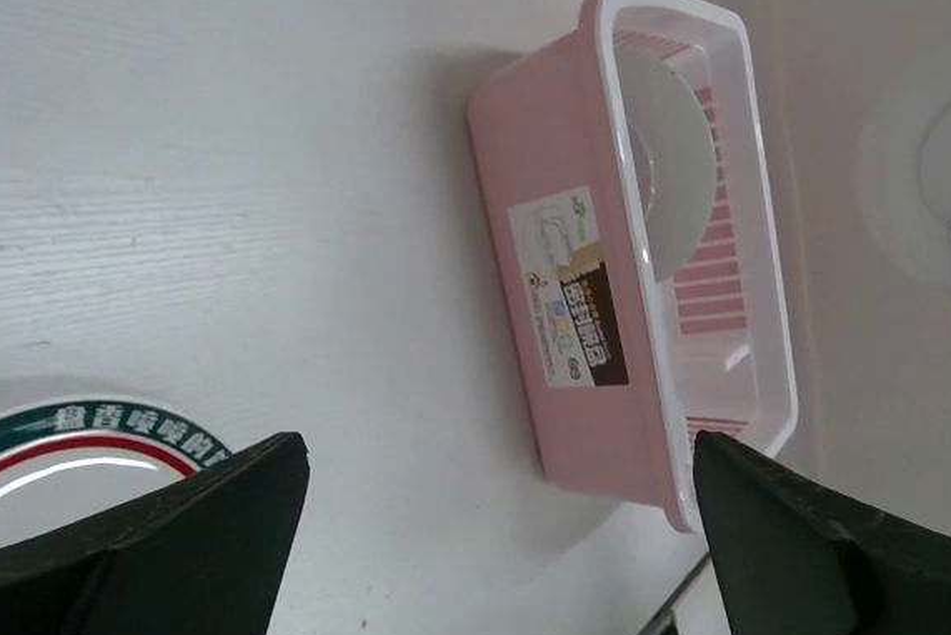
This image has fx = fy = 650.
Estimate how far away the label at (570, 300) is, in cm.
49.8
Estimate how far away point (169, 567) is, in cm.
9.3
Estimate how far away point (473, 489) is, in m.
0.520
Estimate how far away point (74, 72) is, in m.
0.308
